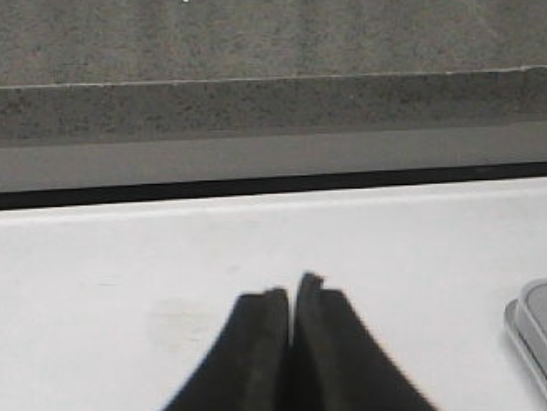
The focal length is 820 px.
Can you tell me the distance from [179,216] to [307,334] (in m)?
0.48

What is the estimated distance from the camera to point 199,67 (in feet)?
1.85

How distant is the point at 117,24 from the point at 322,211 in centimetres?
21.3

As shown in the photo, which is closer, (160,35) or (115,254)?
(115,254)

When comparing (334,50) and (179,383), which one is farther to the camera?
(334,50)

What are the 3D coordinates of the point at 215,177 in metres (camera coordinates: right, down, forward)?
(-0.042, -0.020, 0.602)

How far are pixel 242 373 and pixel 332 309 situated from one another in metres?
0.02

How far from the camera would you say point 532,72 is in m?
0.58

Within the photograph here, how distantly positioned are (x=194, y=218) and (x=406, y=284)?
156mm

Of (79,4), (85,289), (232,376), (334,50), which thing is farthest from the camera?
(79,4)

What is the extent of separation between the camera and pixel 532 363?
44.6cm

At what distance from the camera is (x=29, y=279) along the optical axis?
0.52 meters

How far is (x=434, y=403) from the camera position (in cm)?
44.6

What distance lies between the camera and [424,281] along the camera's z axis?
0.53 m

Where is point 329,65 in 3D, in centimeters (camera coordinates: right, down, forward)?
(3.9, -9.8, 57.0)

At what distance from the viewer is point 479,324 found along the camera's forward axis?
49.6 cm

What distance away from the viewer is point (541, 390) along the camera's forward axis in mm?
454

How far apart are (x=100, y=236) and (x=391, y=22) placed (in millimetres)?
278

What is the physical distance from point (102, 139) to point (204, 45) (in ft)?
0.33

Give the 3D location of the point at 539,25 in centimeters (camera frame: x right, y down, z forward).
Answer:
(21.0, -14.2, 63.7)

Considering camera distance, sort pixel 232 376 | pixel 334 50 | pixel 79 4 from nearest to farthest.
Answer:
1. pixel 232 376
2. pixel 334 50
3. pixel 79 4

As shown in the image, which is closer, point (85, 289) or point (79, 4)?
point (85, 289)

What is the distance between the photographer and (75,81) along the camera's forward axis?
541mm
